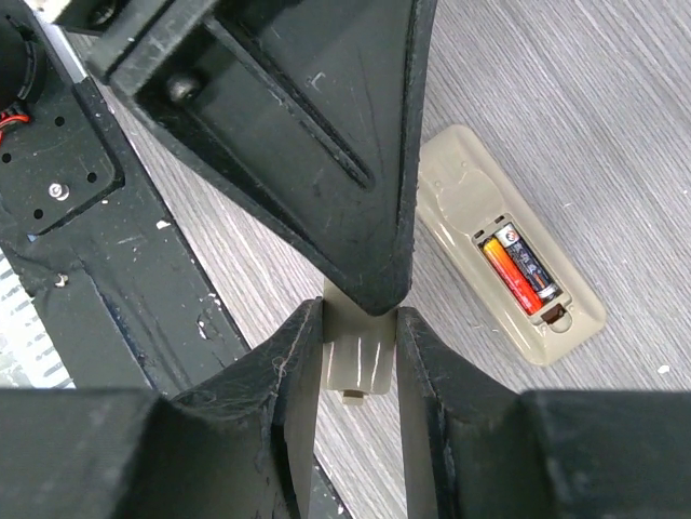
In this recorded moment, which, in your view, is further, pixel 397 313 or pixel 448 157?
pixel 448 157

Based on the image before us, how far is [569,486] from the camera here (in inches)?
1.20

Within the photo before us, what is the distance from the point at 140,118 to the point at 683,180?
26.8cm

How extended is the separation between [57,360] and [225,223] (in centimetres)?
13.2

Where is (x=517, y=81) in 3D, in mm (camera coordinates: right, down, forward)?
(96, -99, 256)

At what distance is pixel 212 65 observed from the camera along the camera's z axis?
3.98 inches

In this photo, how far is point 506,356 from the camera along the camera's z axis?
254 mm

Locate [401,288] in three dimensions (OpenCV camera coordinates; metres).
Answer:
(0.015, 0.008, 0.128)

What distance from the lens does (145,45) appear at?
3.49 inches

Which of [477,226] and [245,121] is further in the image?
[477,226]

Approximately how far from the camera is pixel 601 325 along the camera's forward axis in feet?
0.754

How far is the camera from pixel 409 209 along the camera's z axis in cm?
11.7

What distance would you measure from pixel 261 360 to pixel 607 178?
0.230 m

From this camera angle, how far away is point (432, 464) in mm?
64

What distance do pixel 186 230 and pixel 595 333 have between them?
234 millimetres

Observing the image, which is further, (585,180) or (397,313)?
(585,180)

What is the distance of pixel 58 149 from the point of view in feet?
0.939
